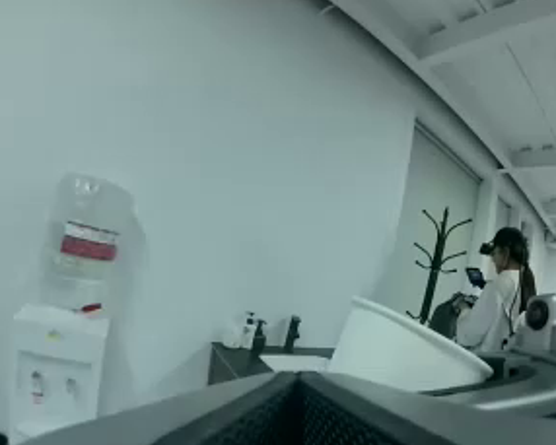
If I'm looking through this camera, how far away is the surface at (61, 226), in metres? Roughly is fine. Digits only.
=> 0.80
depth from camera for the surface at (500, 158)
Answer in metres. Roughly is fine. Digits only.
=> 2.59
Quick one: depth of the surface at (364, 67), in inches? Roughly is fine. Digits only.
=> 70
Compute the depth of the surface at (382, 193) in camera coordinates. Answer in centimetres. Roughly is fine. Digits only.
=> 184
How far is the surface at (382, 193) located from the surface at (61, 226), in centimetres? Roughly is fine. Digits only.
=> 171
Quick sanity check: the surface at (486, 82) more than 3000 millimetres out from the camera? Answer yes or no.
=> no
